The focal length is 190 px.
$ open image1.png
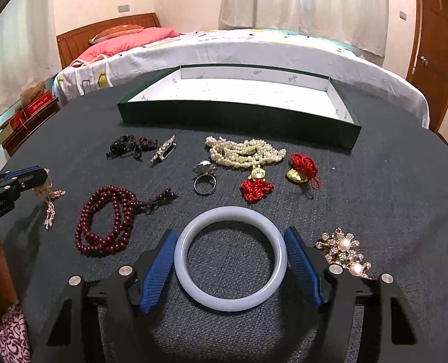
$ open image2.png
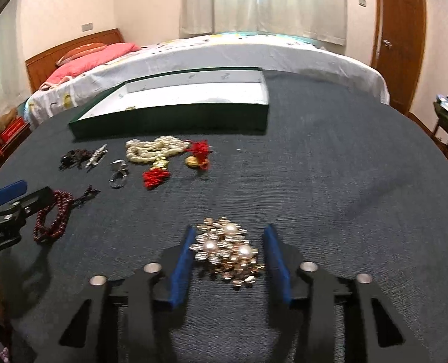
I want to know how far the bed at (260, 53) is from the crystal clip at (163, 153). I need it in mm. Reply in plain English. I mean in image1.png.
The estimated distance from the crystal clip at (163, 153) to the bed at (260, 53) is 498 mm.
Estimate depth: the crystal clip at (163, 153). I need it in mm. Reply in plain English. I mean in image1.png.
The crystal clip at (163, 153) has a depth from the camera of 191 mm.
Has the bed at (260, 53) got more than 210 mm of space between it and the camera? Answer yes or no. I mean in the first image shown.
yes
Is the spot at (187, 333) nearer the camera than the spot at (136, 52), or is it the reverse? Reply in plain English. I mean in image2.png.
Out of the spot at (187, 333) and the spot at (136, 52), closest to the camera is the spot at (187, 333).
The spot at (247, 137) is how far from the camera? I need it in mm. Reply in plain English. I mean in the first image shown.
The distance from the camera to the spot at (247, 137) is 209 mm.
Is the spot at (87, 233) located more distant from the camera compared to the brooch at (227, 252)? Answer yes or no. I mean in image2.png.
yes
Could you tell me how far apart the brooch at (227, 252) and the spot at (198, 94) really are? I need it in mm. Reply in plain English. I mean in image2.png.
The real-world distance between the brooch at (227, 252) and the spot at (198, 94) is approximately 297 mm.
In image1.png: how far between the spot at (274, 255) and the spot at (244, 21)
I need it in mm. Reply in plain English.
Taking depth into account, the spot at (274, 255) and the spot at (244, 21) are 2071 mm apart.
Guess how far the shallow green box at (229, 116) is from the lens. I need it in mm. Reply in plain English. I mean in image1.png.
As far as I can tell, the shallow green box at (229, 116) is 210 mm from the camera.
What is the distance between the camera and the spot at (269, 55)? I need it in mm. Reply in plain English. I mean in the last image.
The spot at (269, 55) sits 475 mm from the camera.
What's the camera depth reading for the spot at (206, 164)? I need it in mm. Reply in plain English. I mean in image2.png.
The depth of the spot at (206, 164) is 178 mm.
